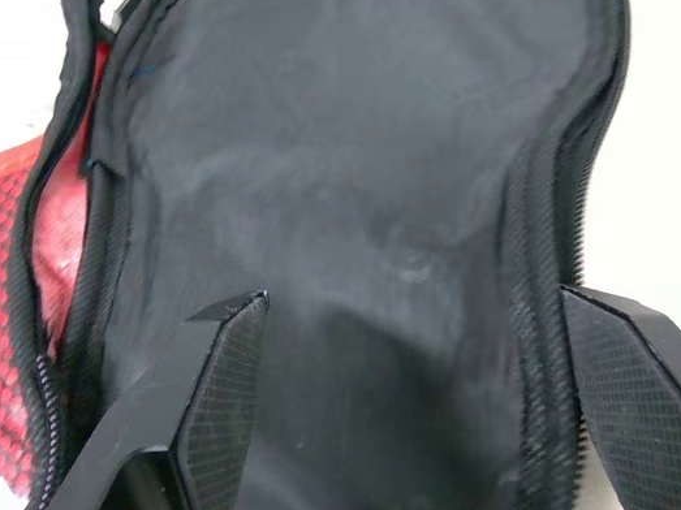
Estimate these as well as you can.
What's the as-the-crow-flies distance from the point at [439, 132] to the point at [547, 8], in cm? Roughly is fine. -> 5 cm
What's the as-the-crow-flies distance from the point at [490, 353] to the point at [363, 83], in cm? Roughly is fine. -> 10 cm
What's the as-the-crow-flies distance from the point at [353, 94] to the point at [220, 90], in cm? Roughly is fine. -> 4 cm
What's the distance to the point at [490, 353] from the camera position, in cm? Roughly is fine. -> 10 cm
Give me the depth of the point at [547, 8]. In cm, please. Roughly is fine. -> 15 cm
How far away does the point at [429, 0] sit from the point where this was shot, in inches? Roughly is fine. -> 6 in
